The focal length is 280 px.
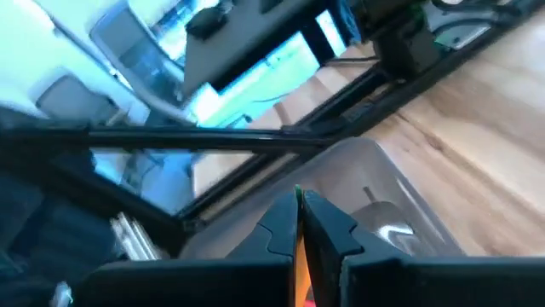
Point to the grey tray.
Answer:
(374, 184)

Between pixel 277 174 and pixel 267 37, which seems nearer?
pixel 277 174

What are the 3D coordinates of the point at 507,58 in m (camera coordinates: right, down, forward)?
(0.234, -0.097, 0.277)

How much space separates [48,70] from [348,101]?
9.767 ft

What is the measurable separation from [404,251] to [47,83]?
3.11 m

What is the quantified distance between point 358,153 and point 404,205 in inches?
2.61

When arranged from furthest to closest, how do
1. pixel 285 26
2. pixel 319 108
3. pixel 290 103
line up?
pixel 285 26, pixel 290 103, pixel 319 108

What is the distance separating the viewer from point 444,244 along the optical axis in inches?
8.22

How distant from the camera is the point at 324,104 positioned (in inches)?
14.43

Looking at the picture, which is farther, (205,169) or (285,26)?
(285,26)

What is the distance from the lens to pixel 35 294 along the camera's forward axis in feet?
1.24

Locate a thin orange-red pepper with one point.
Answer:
(299,255)

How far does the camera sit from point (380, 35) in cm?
27.6

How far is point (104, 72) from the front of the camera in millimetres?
2564

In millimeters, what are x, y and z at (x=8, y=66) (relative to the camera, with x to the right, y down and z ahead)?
(-2211, -718, 2259)

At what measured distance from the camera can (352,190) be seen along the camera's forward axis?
268 mm

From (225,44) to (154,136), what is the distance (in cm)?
44.2

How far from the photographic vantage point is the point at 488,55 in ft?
0.96

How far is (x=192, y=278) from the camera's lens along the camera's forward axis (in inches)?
1.41
